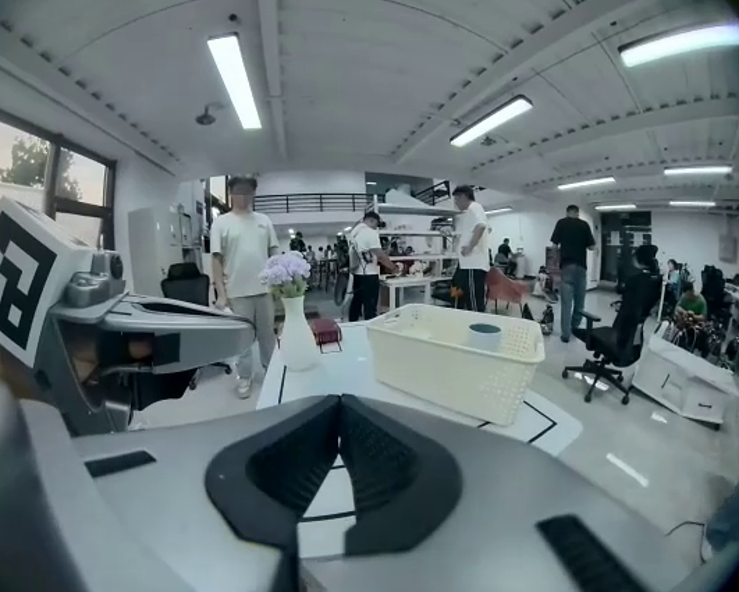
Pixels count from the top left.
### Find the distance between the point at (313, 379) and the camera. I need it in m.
Estimated at 0.5m.

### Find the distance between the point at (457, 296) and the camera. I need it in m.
Estimated at 2.9m.

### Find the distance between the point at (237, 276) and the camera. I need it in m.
Estimated at 1.3m.

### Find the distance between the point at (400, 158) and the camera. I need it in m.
Estimated at 3.2m.

